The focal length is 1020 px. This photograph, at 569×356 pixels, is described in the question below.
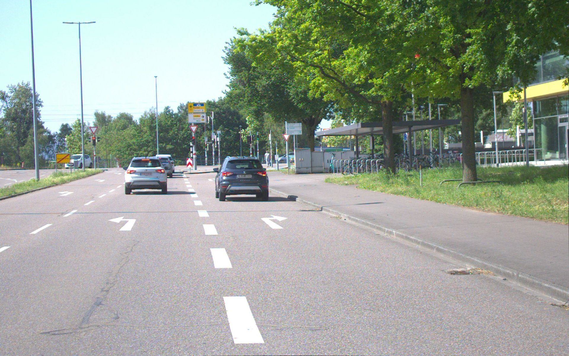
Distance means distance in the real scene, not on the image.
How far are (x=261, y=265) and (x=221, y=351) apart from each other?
6355mm

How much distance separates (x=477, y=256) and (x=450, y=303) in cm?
383

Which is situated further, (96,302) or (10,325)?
(96,302)

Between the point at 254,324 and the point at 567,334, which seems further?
the point at 254,324

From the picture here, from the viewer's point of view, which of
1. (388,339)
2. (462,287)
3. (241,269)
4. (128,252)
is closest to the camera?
(388,339)

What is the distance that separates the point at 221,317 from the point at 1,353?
2.46 m

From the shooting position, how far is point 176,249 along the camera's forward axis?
1695 centimetres

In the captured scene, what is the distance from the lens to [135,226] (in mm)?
22164

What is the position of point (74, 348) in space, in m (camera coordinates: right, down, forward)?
(-1.67, 1.39, 8.16)

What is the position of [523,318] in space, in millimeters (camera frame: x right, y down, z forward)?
(2281, 1352, 9598)

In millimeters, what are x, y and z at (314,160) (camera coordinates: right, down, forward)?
(2053, -853, 64850)

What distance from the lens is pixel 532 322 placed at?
9433 millimetres

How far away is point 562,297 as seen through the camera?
430 inches

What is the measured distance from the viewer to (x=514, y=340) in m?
8.47

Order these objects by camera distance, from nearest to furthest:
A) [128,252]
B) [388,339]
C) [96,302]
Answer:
[388,339], [96,302], [128,252]

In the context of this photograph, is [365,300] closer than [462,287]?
Yes

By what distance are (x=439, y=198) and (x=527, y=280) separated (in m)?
16.5

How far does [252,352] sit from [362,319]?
1.81 meters

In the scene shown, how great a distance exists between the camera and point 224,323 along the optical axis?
369 inches

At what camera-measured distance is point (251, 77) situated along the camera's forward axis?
67.1m

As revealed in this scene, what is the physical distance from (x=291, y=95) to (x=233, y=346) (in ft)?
190

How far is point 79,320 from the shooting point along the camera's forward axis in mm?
9621

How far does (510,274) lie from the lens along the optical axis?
12.7m
